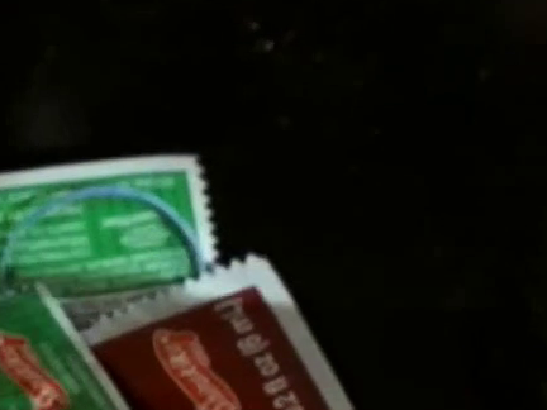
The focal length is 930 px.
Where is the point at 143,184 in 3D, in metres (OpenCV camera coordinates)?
(-0.022, -0.004, 0.154)

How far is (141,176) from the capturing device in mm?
153

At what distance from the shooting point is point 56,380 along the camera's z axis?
0.564 ft

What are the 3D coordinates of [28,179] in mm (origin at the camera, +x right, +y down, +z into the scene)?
(-41, -5, 154)

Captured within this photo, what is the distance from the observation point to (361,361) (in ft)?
0.562

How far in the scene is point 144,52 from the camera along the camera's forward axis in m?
0.144

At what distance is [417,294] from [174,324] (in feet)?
0.137

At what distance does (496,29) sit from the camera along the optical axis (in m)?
0.144

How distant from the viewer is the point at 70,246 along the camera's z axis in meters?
0.160

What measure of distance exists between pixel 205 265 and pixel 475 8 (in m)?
0.058

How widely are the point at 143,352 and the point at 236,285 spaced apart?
2.3cm

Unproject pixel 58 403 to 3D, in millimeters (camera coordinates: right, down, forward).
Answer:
(-41, 38, 174)

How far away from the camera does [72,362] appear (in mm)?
170

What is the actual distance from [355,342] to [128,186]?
0.049 metres

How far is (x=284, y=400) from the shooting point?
175 millimetres

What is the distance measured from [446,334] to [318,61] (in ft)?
0.179

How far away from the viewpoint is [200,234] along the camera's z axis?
15.9 cm
